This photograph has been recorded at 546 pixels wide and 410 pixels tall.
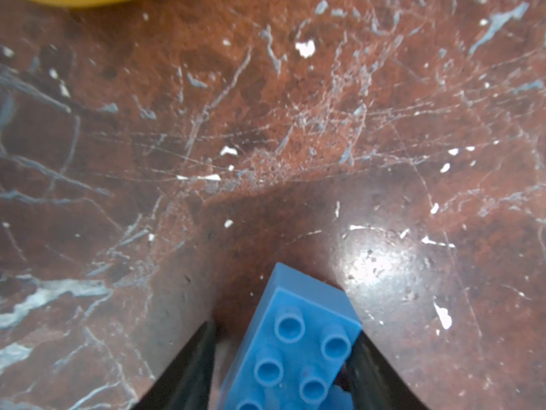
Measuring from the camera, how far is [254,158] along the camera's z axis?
8.6cm

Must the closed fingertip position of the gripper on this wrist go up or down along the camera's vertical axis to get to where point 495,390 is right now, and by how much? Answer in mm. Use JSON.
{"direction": "down", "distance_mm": 28}

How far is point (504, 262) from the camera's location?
0.091m

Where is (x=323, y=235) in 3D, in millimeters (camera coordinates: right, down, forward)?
(20, 11, 90)

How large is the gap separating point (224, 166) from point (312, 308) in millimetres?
56

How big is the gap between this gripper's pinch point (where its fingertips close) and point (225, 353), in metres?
0.025

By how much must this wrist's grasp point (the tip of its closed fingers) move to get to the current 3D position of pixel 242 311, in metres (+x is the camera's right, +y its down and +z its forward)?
(-0.015, -0.009, 0.002)

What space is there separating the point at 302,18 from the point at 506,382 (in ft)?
0.545

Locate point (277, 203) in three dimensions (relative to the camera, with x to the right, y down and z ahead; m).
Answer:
(0.002, -0.001, 0.088)

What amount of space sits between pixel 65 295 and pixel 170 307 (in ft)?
0.141

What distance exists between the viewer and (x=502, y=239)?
8.9cm

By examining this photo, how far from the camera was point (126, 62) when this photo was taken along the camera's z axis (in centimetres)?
8.1

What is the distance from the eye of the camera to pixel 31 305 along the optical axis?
9.8cm

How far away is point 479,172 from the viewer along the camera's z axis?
0.279 ft

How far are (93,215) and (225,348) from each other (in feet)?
0.240

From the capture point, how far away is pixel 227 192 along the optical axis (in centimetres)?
8.8

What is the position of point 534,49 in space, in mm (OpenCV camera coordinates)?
(91, -51, 77)

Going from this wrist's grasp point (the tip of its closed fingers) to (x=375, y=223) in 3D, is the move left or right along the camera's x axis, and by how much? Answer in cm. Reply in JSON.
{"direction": "right", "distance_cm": 3.8}

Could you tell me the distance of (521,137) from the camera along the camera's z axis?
8.2cm

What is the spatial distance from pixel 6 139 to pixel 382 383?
145 mm

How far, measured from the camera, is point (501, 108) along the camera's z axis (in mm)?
81

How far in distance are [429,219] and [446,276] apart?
0.025 metres
